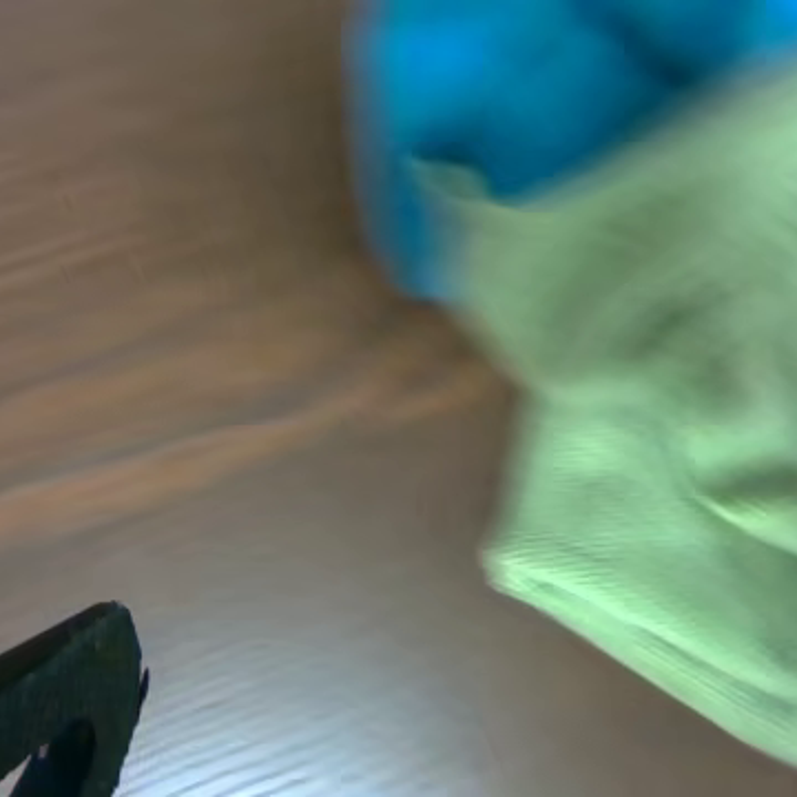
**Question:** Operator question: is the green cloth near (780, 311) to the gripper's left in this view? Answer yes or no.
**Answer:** No.

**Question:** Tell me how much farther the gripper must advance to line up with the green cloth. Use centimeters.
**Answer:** 13.1

